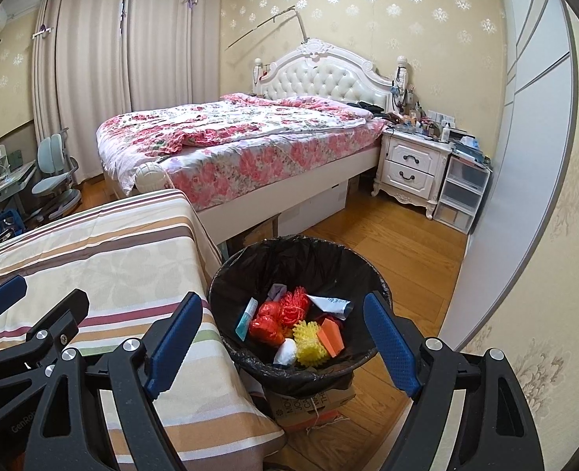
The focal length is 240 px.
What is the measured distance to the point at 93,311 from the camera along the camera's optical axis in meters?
0.199

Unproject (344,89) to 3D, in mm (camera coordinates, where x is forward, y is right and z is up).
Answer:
(1927, 516, 1350)

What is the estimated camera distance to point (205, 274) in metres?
0.440

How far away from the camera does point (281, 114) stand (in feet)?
4.400

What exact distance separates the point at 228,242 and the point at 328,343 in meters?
0.822

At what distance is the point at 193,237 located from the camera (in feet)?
1.151

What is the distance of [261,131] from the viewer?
3.061 ft

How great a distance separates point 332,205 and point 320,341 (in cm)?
126.5

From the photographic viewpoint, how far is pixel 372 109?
162.9cm

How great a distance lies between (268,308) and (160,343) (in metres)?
0.320

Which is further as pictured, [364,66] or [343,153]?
[364,66]

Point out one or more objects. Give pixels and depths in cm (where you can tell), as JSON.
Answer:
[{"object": "box", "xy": [311, 404], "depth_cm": 41.5}, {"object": "heaped bin", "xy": [244, 265], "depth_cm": 41.0}, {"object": "desk", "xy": [12, 178]}, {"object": "nightstand", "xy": [413, 162], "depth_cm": 151.2}]

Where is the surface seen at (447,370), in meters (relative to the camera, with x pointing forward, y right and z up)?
(0.057, 0.051, -0.043)

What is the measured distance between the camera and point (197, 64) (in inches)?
93.89

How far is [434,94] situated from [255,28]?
2.274m

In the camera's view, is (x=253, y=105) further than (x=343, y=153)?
Yes

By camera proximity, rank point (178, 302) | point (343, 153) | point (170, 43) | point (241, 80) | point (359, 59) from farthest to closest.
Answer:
point (241, 80)
point (170, 43)
point (359, 59)
point (343, 153)
point (178, 302)

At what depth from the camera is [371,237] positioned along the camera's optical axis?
4.651 feet
